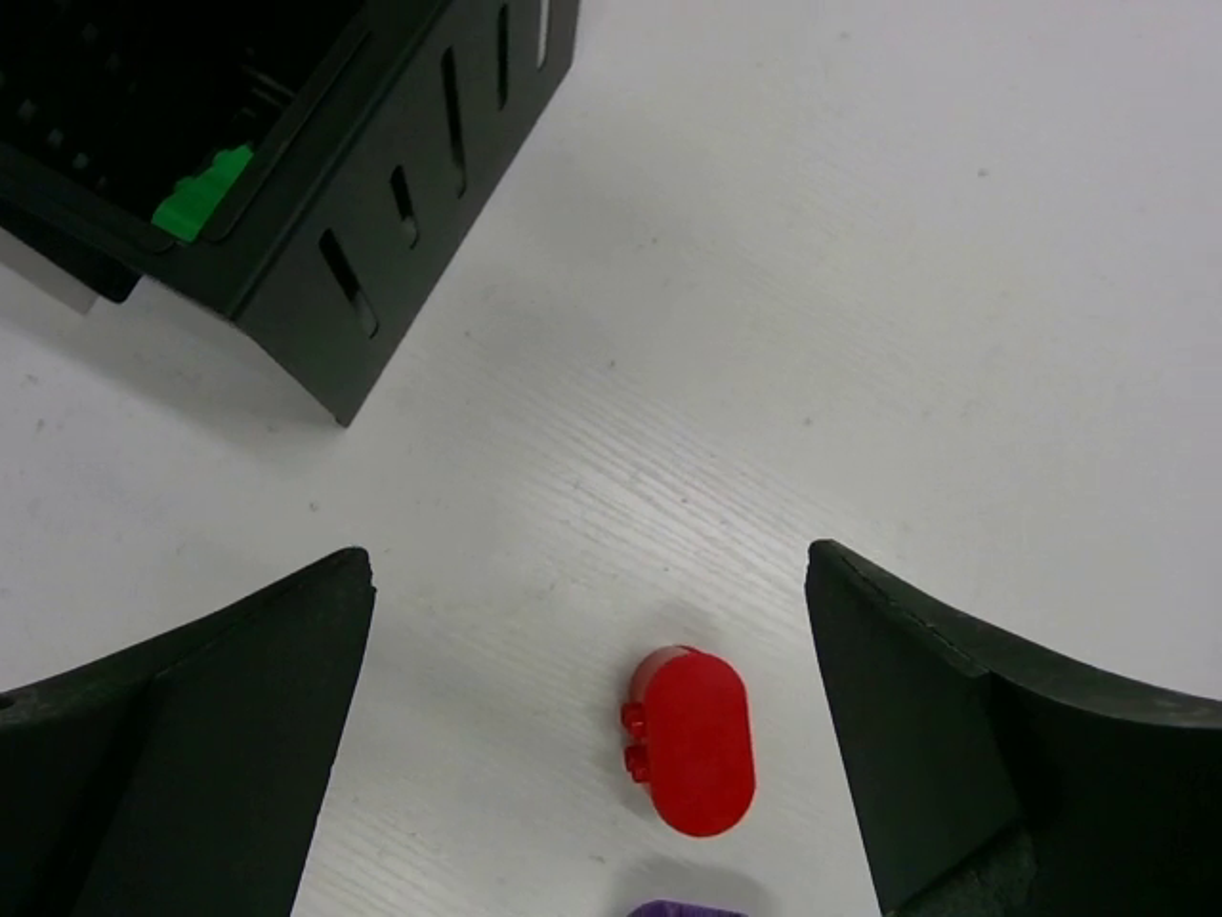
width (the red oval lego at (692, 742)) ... 5 cm
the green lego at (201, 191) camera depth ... 24 cm
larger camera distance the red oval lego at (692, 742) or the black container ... the red oval lego
